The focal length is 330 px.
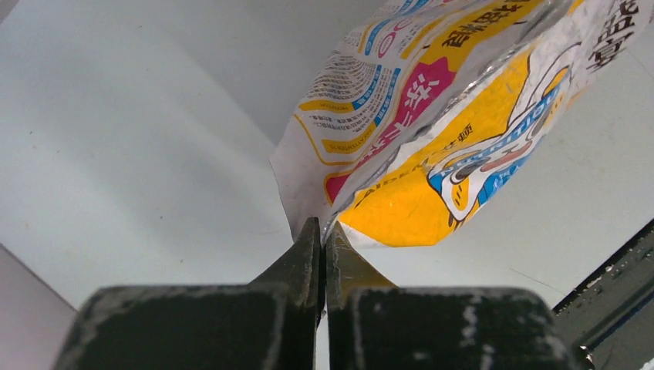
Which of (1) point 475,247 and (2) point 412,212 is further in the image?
(1) point 475,247

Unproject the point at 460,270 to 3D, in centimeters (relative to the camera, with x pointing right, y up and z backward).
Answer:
(15.7, -10.1, -39.5)

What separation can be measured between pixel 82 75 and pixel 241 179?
0.729ft

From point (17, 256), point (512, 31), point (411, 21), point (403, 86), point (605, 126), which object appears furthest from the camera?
point (17, 256)

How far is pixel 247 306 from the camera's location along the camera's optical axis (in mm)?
33

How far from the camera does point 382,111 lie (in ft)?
0.561

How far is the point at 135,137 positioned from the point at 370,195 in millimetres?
350

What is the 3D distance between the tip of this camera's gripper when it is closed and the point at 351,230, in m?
0.014

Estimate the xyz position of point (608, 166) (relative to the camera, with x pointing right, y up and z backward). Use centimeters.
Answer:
(32.0, 2.3, -37.7)

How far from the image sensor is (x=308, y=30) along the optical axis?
1.221 feet

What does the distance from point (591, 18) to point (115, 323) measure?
8.15 inches

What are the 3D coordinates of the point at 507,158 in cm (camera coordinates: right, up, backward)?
(10.9, 1.7, -20.2)

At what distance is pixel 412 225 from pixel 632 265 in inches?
15.03

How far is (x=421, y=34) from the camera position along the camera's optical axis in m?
0.181

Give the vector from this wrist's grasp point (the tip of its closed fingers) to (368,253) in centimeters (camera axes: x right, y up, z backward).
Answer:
(4.9, -6.4, -24.7)

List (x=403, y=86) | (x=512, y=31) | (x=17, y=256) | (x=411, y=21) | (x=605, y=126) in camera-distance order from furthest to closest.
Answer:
1. (x=17, y=256)
2. (x=605, y=126)
3. (x=411, y=21)
4. (x=403, y=86)
5. (x=512, y=31)

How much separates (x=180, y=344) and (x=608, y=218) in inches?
19.27

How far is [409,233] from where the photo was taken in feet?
0.583

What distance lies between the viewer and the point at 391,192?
162 mm

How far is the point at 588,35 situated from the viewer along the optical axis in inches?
6.32

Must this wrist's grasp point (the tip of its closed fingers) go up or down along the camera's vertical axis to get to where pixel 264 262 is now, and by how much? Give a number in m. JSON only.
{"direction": "down", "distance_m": 0.075}

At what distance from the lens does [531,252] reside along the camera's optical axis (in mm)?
390

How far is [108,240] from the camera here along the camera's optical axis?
1.329ft

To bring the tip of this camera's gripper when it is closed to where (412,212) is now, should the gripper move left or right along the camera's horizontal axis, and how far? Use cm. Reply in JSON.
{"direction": "right", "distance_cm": 4.7}

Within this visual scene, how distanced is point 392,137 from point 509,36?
0.061 meters

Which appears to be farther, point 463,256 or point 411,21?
point 463,256
